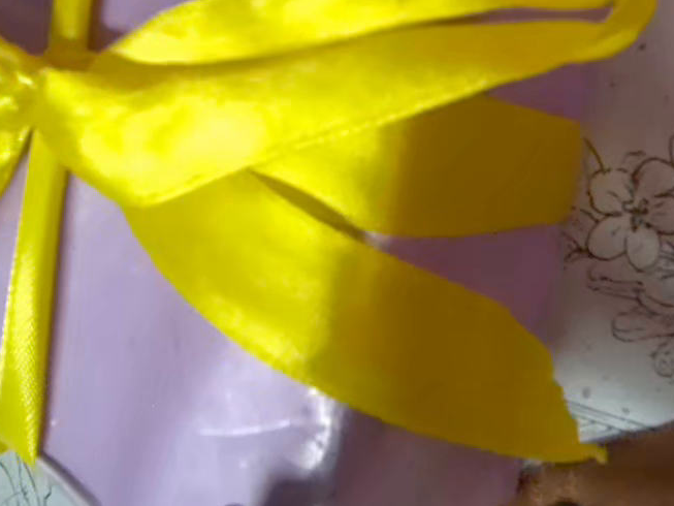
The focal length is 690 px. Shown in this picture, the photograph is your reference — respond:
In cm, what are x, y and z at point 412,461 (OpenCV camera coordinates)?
(1.1, 2.8, 10.7)

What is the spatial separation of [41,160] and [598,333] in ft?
0.373

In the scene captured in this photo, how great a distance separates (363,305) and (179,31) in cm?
4.1

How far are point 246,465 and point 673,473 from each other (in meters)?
0.089

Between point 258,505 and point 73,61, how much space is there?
0.066 meters

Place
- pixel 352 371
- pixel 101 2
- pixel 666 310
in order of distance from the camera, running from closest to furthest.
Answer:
pixel 352 371, pixel 101 2, pixel 666 310

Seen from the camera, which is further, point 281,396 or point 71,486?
point 71,486

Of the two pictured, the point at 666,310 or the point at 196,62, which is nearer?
the point at 196,62

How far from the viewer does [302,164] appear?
0.087m

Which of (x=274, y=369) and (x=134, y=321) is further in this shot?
(x=134, y=321)

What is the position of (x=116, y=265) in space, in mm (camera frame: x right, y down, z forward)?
(-35, 1, 117)

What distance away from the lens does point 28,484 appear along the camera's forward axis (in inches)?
10.65

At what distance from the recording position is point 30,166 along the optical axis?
12.3 centimetres

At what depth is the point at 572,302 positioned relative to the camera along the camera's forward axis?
0.152 metres

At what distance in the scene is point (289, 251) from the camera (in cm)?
9.0

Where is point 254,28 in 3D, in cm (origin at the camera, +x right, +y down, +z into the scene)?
(-1.0, -2.7, 8.6)

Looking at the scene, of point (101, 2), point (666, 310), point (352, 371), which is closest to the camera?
point (352, 371)

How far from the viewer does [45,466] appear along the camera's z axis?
0.434 feet

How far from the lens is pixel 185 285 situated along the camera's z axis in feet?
0.319

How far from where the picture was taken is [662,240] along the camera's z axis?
140 millimetres

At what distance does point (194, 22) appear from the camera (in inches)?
3.54

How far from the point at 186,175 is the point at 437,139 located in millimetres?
33

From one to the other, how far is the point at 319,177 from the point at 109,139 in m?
0.031
